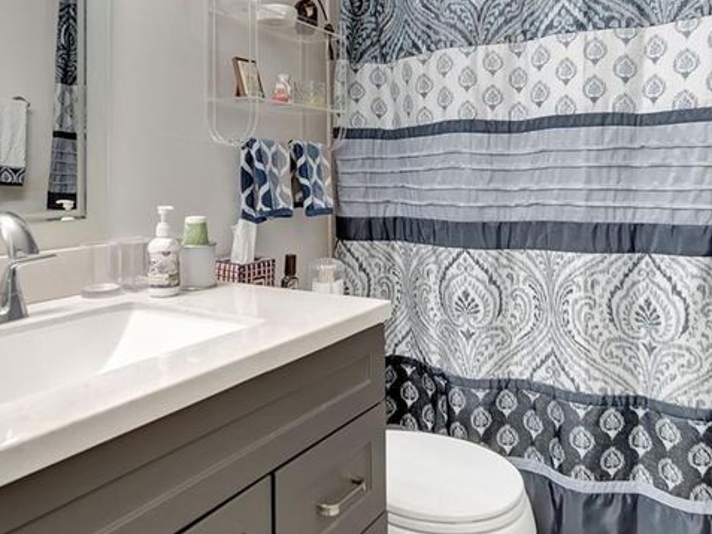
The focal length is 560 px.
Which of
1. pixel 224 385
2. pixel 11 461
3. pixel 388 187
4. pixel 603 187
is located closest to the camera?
pixel 11 461

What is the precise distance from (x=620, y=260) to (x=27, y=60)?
1528 millimetres

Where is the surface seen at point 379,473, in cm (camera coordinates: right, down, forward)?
(5, 37, 115)

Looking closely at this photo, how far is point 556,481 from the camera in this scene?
69.6 inches

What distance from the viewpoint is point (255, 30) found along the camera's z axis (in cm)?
155

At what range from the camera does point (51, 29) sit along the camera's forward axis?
109 centimetres

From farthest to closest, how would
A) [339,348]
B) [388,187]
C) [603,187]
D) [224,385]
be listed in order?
[388,187]
[603,187]
[339,348]
[224,385]

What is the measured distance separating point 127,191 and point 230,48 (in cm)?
52

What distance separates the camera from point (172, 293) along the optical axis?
123 centimetres

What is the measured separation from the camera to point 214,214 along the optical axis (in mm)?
1512

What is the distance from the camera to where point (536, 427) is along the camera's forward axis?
1787mm

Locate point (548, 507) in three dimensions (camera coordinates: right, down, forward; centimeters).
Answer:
(57, 68, 180)

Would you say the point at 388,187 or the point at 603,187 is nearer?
the point at 603,187

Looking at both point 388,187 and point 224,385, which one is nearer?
point 224,385

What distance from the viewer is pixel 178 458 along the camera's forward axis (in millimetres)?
737

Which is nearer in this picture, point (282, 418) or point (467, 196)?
point (282, 418)

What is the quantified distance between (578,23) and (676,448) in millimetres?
1189

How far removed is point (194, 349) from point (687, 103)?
1372 mm

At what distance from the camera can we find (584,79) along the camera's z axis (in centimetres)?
155

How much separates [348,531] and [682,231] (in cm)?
112

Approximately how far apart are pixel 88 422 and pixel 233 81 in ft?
3.70

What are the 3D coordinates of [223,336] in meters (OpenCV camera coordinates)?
(-0.20, 0.09, 0.89)

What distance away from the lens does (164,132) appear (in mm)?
1348
